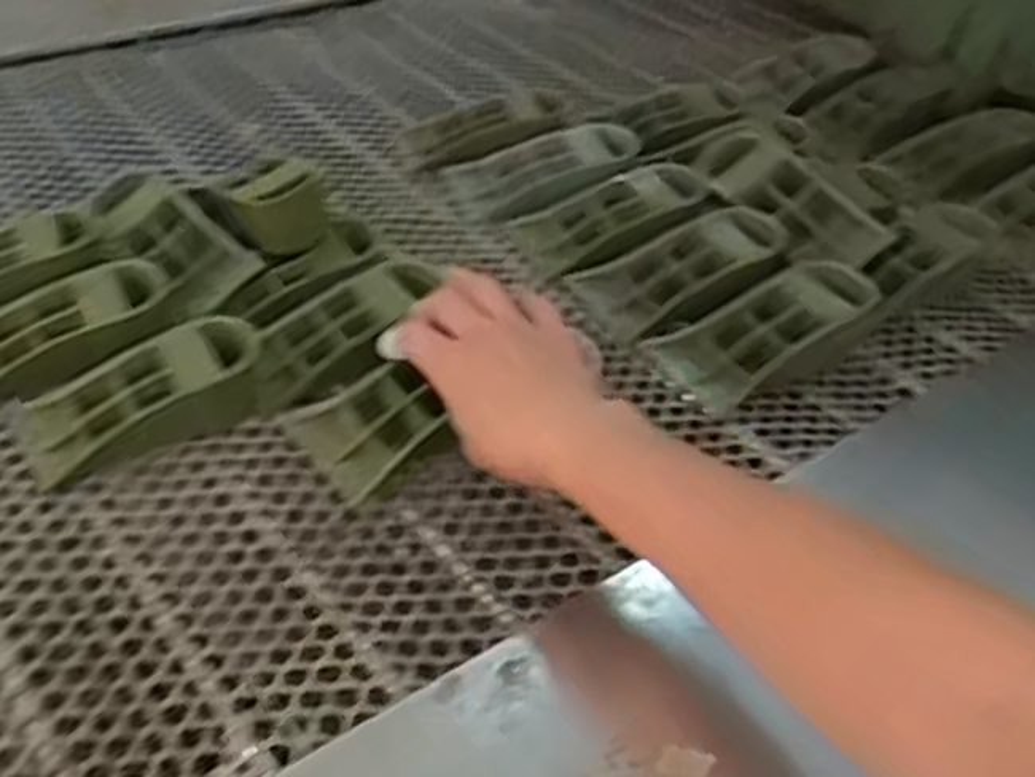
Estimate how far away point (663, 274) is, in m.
0.681
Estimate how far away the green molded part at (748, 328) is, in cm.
64.9
